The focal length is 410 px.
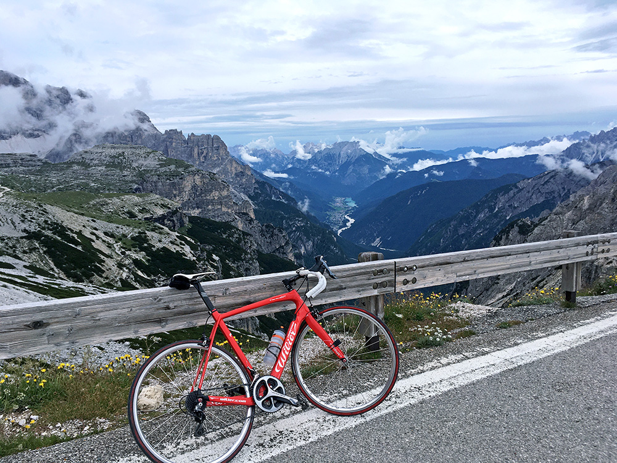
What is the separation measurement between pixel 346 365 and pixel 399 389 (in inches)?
25.7

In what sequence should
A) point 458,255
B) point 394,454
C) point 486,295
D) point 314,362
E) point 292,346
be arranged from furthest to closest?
point 486,295 → point 458,255 → point 314,362 → point 292,346 → point 394,454

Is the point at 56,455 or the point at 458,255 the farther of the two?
the point at 458,255

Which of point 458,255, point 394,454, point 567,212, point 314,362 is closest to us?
point 394,454

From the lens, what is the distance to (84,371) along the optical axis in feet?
16.6

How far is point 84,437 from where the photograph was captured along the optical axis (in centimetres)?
381

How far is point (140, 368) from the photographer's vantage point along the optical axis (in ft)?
11.5

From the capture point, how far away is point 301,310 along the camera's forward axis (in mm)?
4219

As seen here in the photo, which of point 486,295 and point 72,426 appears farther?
point 486,295

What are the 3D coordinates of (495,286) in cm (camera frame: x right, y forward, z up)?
(2300, 5028, -681)

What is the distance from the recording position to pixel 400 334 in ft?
21.2

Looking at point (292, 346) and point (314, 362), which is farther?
point (314, 362)

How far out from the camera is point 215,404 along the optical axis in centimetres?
368

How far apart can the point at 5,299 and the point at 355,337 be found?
37.0 meters

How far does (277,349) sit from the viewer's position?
13.4 feet

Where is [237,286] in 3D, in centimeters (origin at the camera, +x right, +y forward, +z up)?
(-79, 457, -62)

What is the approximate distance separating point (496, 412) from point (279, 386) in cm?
220

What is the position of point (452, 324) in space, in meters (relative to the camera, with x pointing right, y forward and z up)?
(2.48, 7.03, -1.60)

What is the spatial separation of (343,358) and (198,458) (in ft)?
6.00

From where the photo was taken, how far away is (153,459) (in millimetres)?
3316

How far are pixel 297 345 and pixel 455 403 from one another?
69.1 inches

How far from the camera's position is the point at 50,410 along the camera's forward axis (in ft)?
14.1

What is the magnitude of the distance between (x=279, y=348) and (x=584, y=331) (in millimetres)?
5154
